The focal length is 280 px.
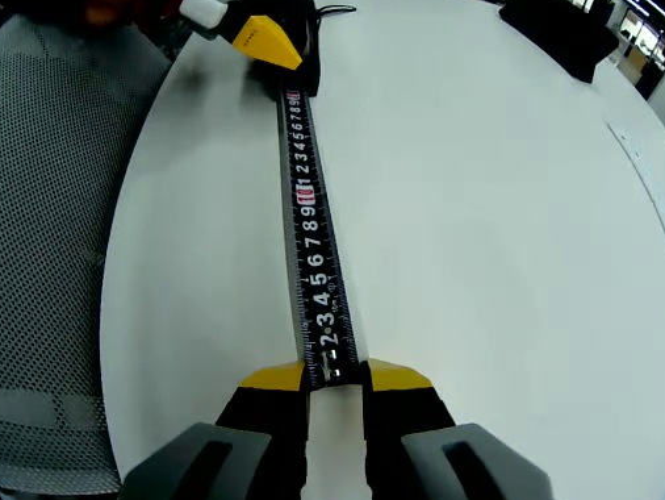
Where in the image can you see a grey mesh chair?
(16, 265)

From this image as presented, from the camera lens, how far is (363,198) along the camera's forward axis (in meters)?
0.168

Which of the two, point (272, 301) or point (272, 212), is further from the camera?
point (272, 212)

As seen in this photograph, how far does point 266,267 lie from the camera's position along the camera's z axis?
151 mm

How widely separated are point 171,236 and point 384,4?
17.86 inches

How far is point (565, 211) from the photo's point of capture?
16.6 cm

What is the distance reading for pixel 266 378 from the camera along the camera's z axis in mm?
90

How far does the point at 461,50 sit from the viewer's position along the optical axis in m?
0.253

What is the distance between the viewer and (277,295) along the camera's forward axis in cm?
14.5

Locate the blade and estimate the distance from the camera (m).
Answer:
(313, 267), 0.137 m

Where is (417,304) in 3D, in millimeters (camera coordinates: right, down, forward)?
(45, 30, 143)

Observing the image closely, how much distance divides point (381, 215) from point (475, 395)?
119 millimetres

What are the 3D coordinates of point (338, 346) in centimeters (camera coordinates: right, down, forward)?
(0.3, 4.4, 12.1)

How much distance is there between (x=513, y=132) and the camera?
0.197 metres

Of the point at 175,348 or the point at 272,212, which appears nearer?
the point at 175,348

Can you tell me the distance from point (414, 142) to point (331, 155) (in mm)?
62

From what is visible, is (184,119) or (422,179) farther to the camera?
(184,119)

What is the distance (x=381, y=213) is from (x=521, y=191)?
0.115 meters

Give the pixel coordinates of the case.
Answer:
(293, 40)

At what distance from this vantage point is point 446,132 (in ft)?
0.628
